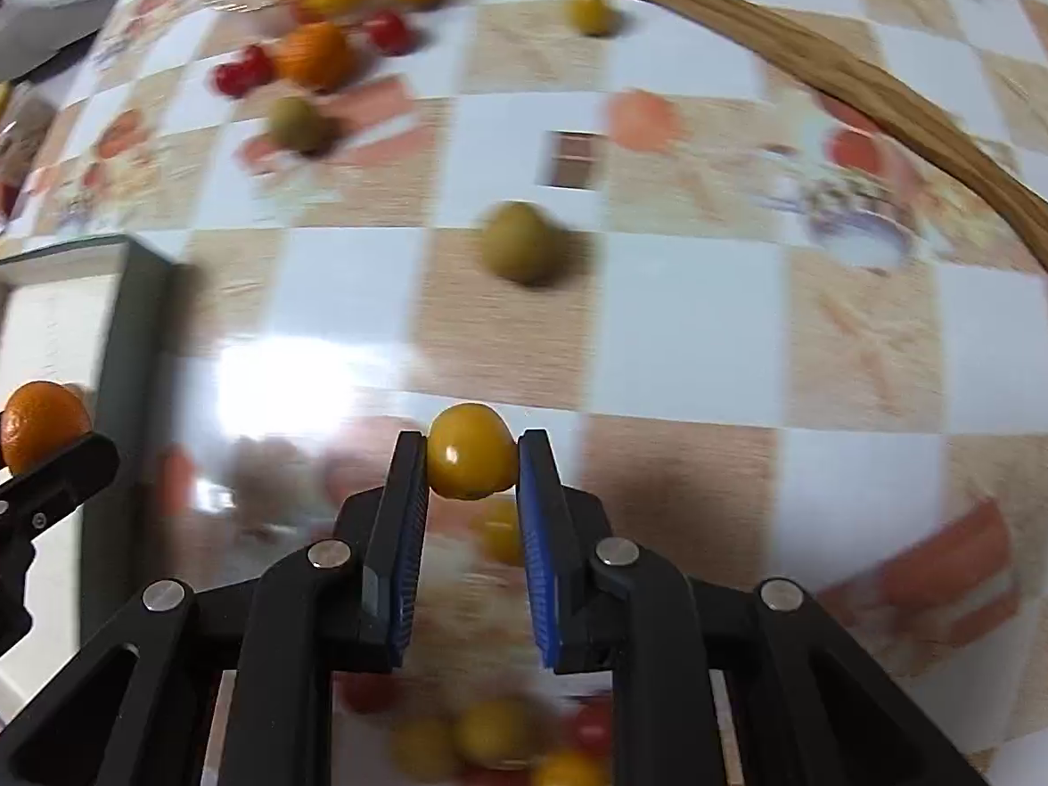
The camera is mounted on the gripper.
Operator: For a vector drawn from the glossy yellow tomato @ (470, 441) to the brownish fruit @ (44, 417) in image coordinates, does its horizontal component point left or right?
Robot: left
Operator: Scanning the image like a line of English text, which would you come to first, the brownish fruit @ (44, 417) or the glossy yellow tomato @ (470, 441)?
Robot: the brownish fruit
